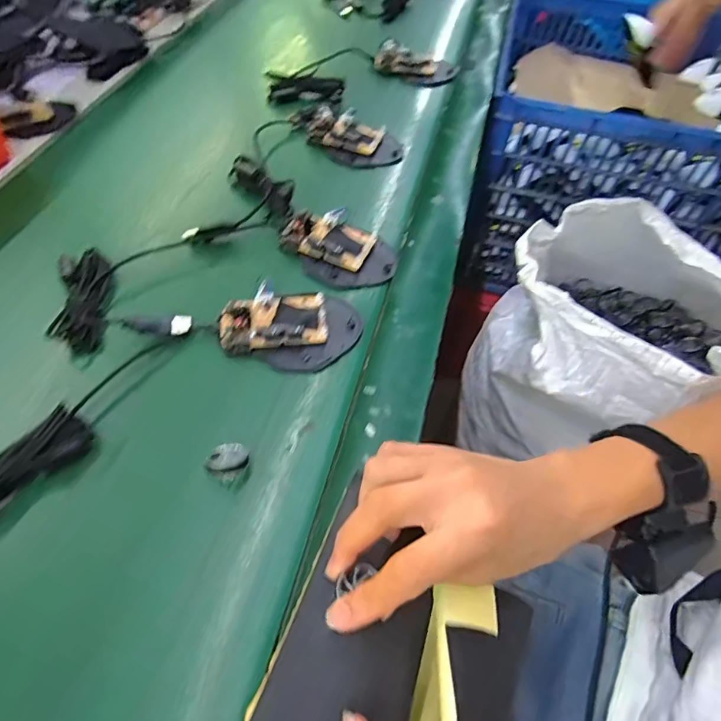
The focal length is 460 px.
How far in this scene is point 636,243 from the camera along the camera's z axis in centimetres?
56.3

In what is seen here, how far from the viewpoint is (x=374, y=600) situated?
0.232m

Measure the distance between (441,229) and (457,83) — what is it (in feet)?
0.937

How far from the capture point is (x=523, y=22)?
96.0 cm

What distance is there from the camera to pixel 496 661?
0.391 m

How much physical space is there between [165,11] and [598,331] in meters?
0.745

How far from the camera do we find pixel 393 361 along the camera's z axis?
1.134 ft

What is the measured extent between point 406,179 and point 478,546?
377 mm

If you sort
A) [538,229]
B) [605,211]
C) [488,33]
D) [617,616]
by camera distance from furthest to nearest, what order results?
[488,33], [605,211], [538,229], [617,616]

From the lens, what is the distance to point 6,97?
52.8 centimetres

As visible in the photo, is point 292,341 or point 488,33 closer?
point 292,341

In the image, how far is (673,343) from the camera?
62.5 centimetres

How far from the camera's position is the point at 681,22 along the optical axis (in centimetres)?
77.5

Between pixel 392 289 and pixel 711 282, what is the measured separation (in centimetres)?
40.3

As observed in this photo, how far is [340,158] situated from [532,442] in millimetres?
385

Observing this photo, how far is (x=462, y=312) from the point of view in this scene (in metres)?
1.025

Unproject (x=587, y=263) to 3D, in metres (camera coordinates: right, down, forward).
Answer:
(0.309, -0.133, 0.627)

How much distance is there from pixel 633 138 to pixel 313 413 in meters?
0.664

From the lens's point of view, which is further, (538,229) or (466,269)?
(466,269)

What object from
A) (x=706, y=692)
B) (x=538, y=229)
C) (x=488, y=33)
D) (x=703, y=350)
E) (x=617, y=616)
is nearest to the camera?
(x=706, y=692)

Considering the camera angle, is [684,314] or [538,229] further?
[684,314]

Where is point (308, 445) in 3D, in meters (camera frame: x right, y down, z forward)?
(-0.035, 0.057, 0.309)

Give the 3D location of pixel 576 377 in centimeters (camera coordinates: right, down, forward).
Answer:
(20.5, 1.7, 43.7)
